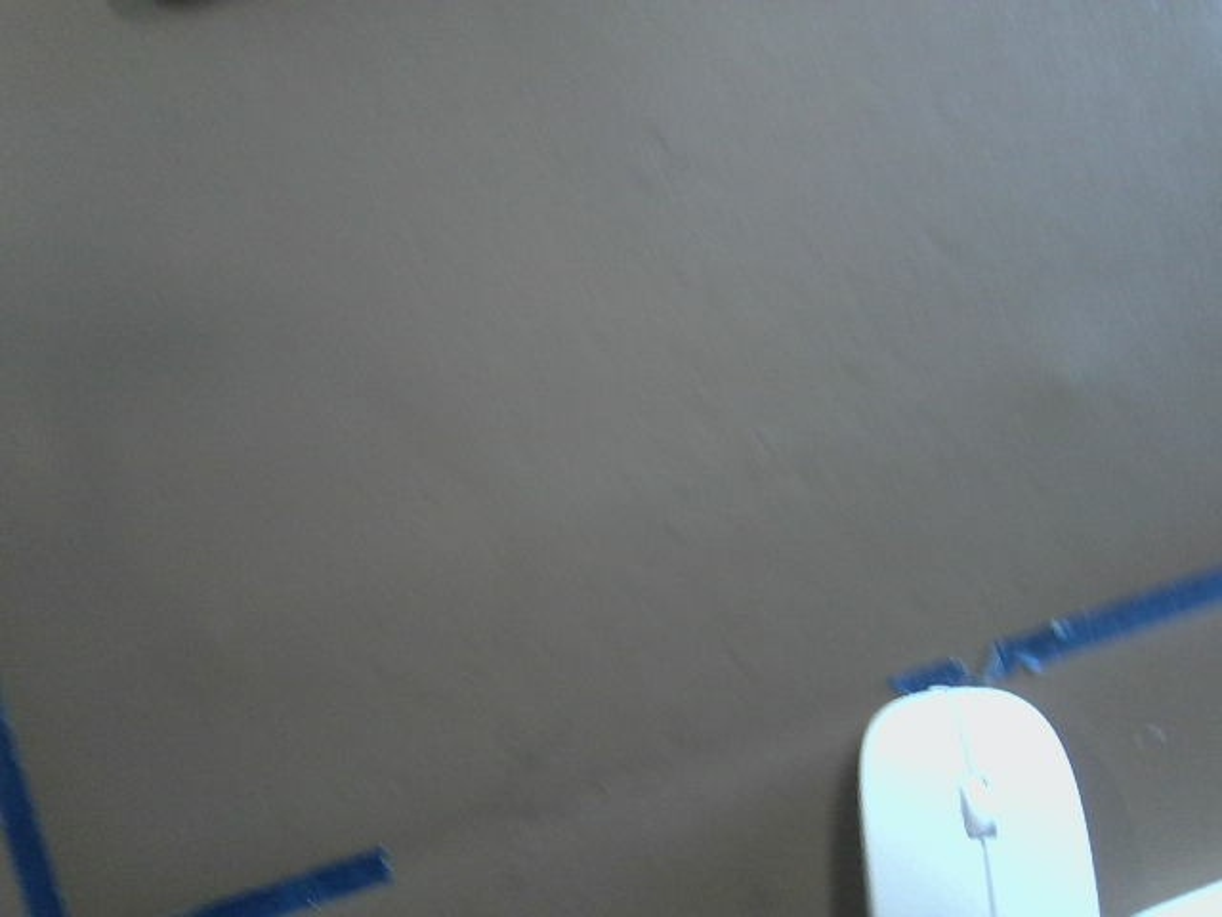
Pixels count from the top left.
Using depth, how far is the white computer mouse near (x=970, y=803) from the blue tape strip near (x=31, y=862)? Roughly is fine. approximately 25 cm
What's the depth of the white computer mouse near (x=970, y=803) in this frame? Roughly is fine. approximately 22 cm
